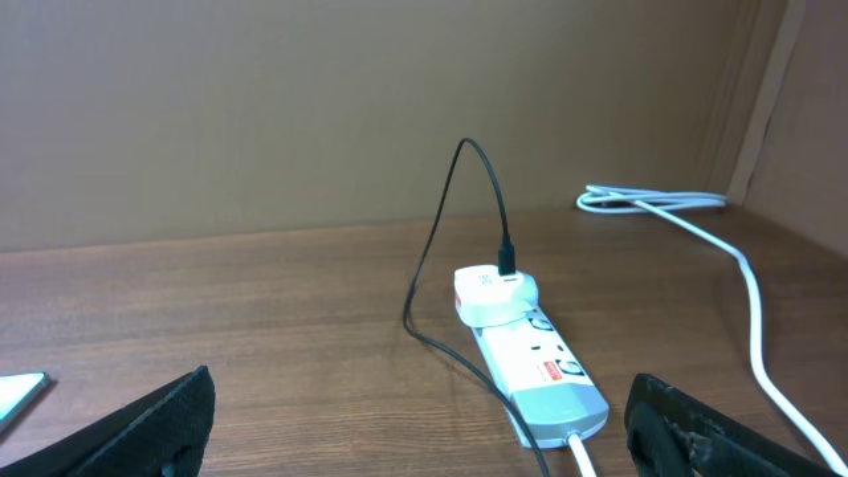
- the phone side relative to gripper (left/right): left
- remaining stroke from fingertips to the phone: 0.197 metres
